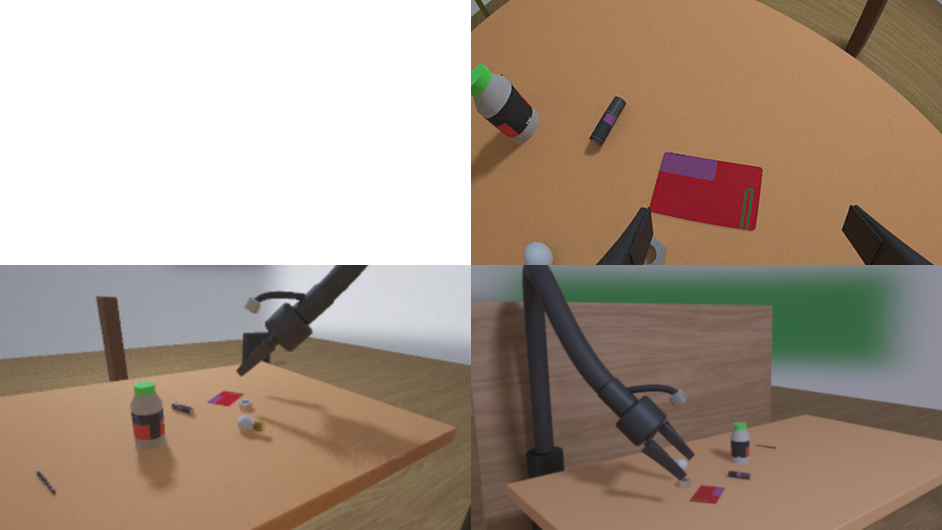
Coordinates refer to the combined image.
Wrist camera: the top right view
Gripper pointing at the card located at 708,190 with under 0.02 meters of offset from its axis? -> No
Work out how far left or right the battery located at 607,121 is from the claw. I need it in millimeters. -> The left-right offset of the battery located at 607,121 with respect to the end effector is 119 millimeters to the left.
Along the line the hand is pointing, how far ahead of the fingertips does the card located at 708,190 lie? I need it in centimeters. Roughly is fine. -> In the pointing direction, the distance still to close between the jaws and the card located at 708,190 is 7 centimeters.
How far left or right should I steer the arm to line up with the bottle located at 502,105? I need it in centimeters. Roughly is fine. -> Centering the tool tip on the bottle located at 502,105 calls for a sideways translation of 22 centimeters to the left.
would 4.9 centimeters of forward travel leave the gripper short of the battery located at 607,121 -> Yes
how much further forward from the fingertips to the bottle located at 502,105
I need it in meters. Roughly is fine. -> The along-axis distance from the fingertips to the bottle located at 502,105 works out to 0.07 meters.
